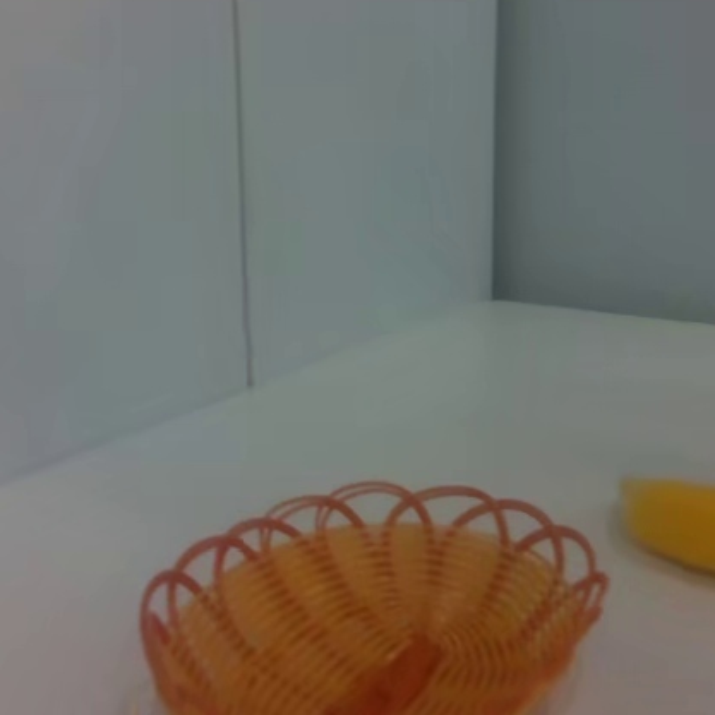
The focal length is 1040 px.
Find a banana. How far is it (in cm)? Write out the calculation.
Location: (710, 528)
Opposite edges: (703, 570), (713, 486)
Apparent span = sqrt((713 - 703)**2 + (570 - 486)**2) = 85 px
Physical span ~ 3.6 cm
Depth = focal length * physical span / apparent span = 1040 * 3.6 / 85 = 44.0 cm
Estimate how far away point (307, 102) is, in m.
0.731
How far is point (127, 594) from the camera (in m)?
0.457
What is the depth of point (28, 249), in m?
0.563
